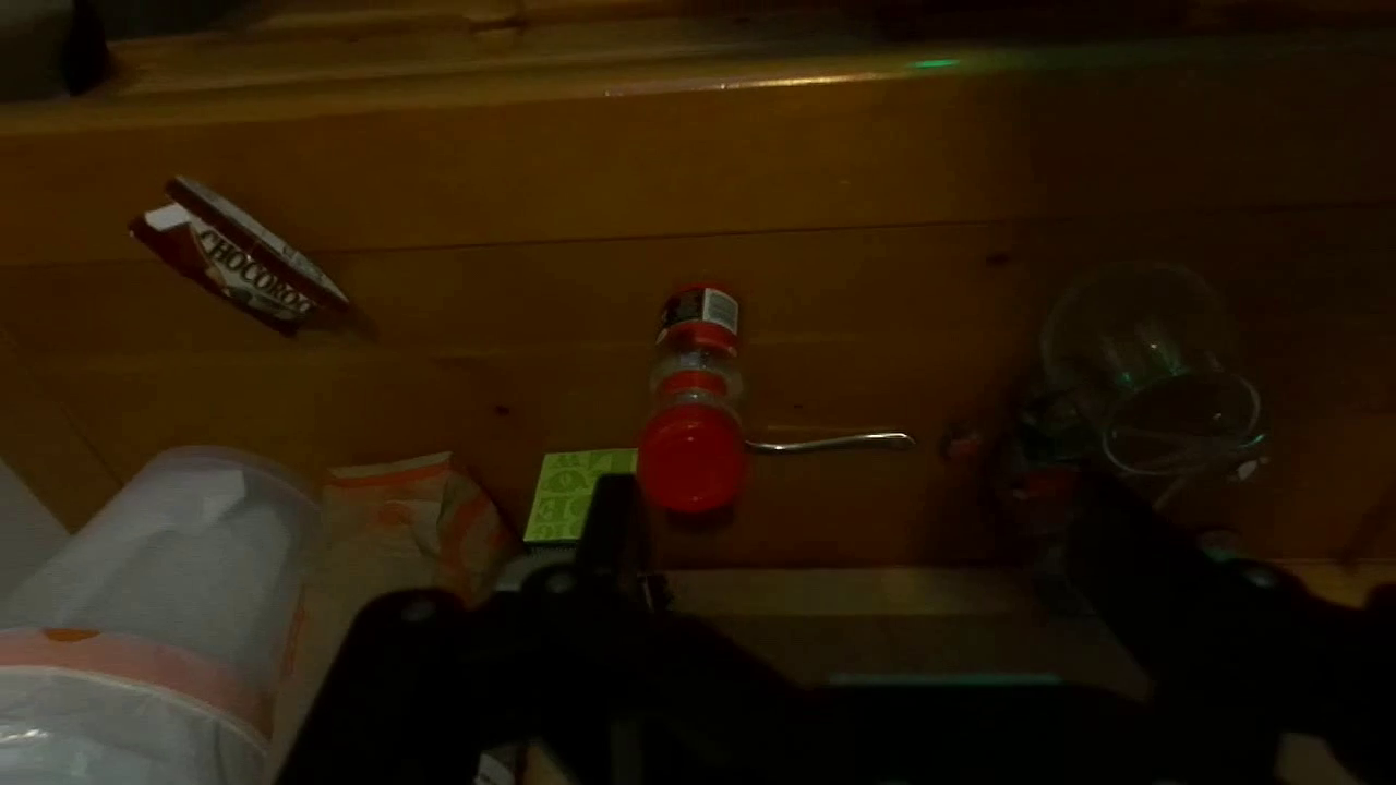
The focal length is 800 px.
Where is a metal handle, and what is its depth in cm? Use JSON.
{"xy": [894, 439], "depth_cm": 54.7}
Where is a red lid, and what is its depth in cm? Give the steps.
Position in the image: (690, 470)
Edge pixels: (691, 403), (691, 512)
Apparent span = 512 - 403 = 109 px
Physical span ≈ 5.3 cm
Depth = focal length · physical span / apparent span = 800 · 5.3 / 109 = 38.9 cm
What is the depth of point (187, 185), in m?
0.429
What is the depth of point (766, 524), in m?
0.612
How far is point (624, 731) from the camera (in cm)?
9.8
